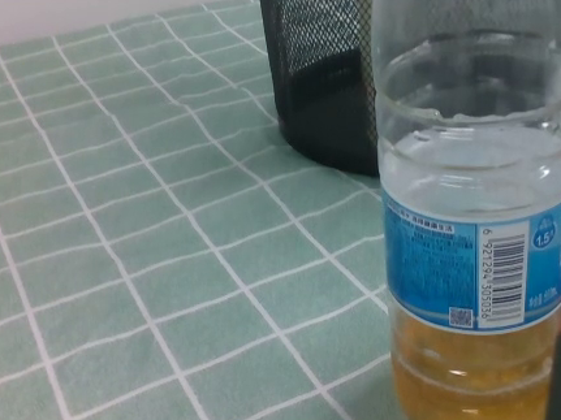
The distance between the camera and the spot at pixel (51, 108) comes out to 596 millimetres.
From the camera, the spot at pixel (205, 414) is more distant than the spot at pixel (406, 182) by 86 millimetres.
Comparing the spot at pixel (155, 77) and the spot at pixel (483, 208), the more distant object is the spot at pixel (155, 77).
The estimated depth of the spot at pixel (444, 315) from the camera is 253 millimetres.
